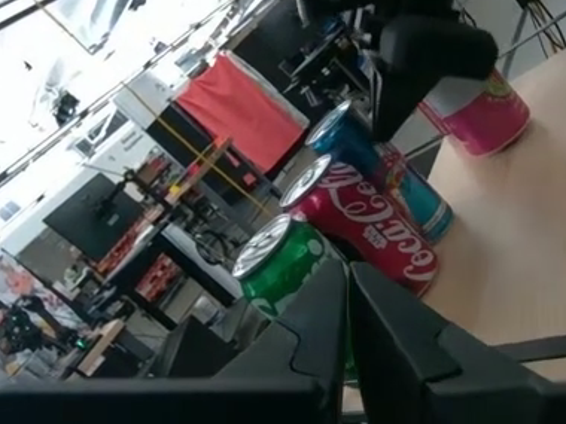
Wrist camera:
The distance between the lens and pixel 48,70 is 436.3 cm.
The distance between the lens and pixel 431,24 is 25.6 cm.
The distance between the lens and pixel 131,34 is 462.8 cm.
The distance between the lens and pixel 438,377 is 5.8 cm.
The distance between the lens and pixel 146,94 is 489.8 cm.
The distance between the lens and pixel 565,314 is 25.2 cm.
